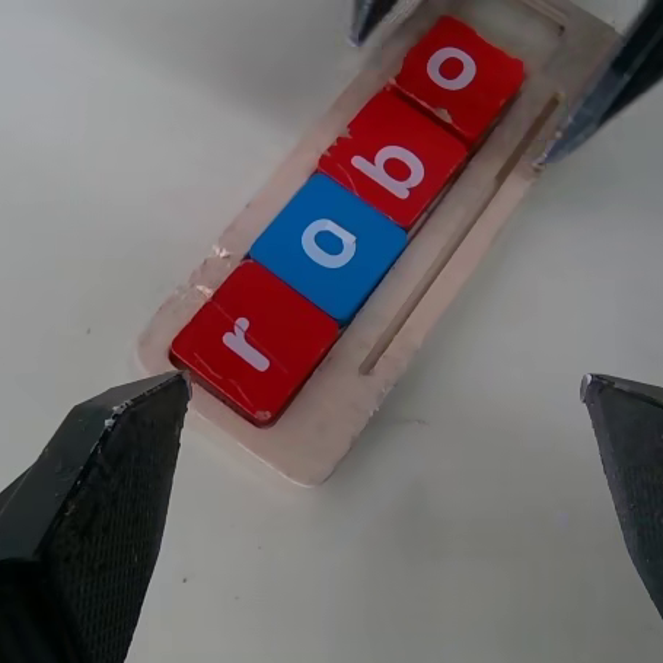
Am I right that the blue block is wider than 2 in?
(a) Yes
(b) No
b
